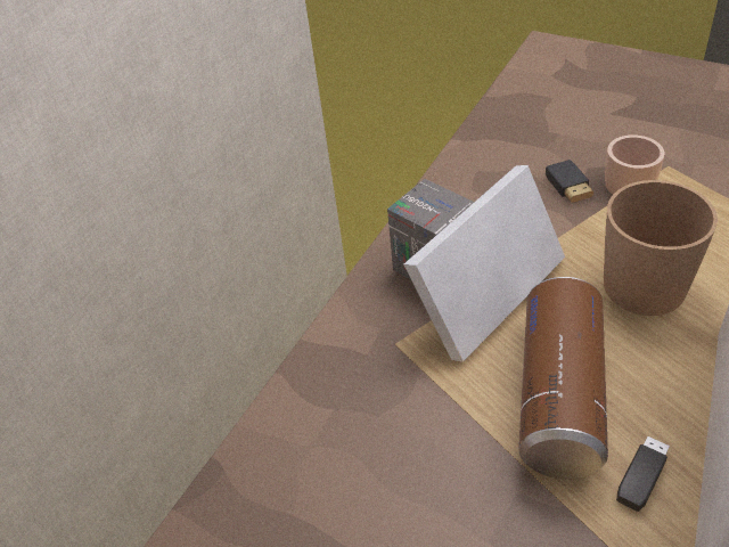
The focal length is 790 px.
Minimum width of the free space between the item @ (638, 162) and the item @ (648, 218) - 2.6 in
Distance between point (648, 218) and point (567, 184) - 3.9 in
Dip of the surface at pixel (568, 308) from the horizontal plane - 2 degrees
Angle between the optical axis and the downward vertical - 45 degrees
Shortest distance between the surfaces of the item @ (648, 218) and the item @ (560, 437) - 1.0 in
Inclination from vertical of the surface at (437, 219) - 90 degrees
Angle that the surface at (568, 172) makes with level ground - 0 degrees
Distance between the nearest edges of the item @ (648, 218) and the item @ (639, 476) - 4.3 in
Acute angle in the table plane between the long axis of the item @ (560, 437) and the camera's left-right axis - 80 degrees
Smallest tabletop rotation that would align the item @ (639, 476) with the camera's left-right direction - 55 degrees
